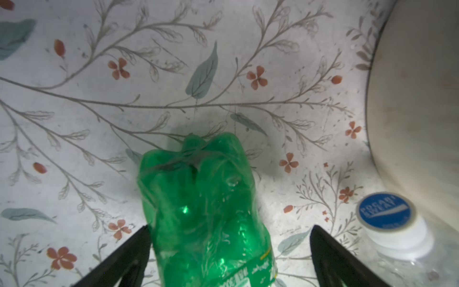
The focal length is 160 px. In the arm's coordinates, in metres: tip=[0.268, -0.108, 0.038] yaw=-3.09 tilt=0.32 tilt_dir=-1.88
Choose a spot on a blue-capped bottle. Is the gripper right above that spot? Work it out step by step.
Blue-capped bottle: pixel (408, 249)
Spot straight below the gripper: (223, 207)
Error right in the picture: about 0.104 m
Error up in the picture: about -0.006 m
Picture right, in the arm's axes = (cos(yaw), sin(yaw)) = (cos(-3.09), sin(-3.09)) = (-0.999, -0.052)
Picture up, in the arm's axes = (-sin(yaw), cos(yaw)) = (0.052, -0.999)
Move = error right * picture right + error up * picture up = 0.104 * (-0.999, -0.052) + (-0.006) * (0.052, -0.999) = (-0.104, 0.001) m
Goal = tip + move = (0.268, -0.108) + (-0.104, 0.001) = (0.164, -0.107) m
Length of the move = sqrt((-0.104)^2 + 0.001^2) = 0.104 m
Lined up (within 0.02 m)? 0.104 >= 0.02, so no
